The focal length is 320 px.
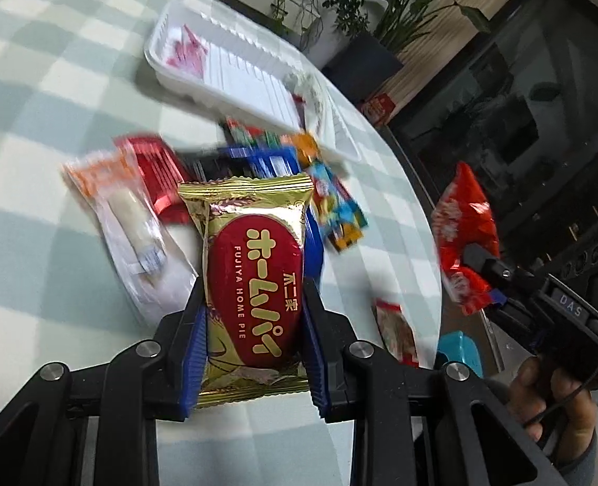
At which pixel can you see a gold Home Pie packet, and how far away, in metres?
(250, 273), 0.102 metres

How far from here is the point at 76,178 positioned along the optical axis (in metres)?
0.159

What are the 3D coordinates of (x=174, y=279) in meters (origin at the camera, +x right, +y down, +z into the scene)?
(-0.072, 0.023, 0.179)

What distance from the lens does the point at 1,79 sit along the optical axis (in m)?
0.139

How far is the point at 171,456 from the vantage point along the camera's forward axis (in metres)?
0.127

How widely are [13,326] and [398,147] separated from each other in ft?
10.421

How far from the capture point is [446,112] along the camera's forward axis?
299.6 cm

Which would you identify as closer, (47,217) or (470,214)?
(47,217)

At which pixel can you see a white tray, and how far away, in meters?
(243, 79), 0.374 meters

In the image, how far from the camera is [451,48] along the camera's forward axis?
2.401 metres

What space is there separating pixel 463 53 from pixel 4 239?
11.776 ft

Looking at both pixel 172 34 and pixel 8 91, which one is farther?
pixel 172 34

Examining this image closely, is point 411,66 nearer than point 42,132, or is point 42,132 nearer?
point 42,132

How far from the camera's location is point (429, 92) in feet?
9.517

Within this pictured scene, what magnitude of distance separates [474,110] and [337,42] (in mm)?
1678

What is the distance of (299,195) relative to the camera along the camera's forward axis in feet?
0.380

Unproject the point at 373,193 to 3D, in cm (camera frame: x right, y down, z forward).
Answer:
(10.5, -6.7, 43.9)

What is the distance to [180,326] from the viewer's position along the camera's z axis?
3.46 inches

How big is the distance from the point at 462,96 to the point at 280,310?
3621 mm
